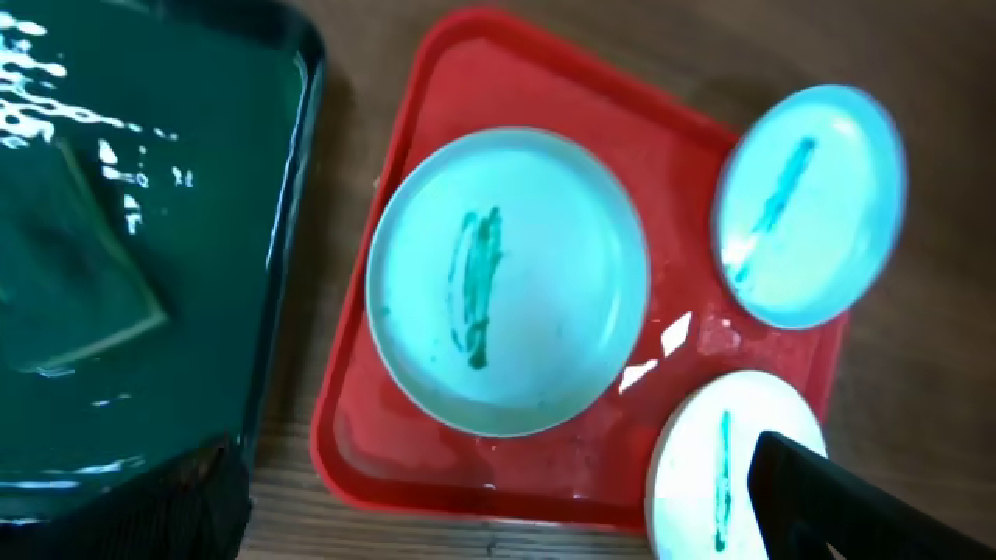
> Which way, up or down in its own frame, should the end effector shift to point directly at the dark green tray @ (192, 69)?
up
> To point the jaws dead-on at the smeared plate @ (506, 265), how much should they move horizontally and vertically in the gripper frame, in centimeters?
0.6 cm right, 6.2 cm down
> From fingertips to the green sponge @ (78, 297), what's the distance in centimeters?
25.1 cm
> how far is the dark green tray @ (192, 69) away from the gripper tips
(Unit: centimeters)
26.3 cm
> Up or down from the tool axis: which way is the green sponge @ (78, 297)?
down
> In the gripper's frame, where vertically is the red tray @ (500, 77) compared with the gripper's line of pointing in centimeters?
4.8 cm up
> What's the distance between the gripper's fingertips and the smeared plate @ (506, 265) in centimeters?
23.5 cm
